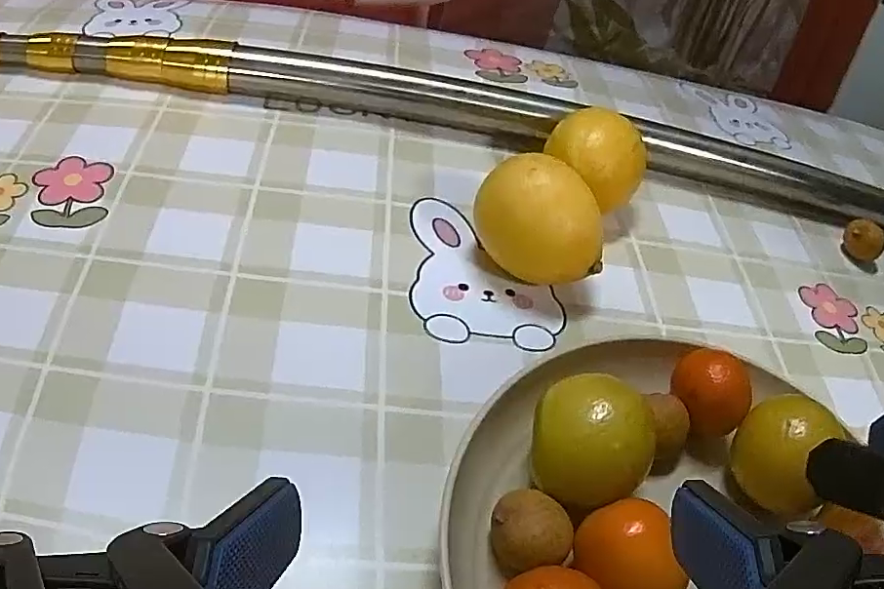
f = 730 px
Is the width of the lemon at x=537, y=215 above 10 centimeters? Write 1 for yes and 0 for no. 0
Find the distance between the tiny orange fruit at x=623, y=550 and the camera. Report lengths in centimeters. 21.5 centimeters
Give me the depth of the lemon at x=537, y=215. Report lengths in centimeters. 31.0 centimeters
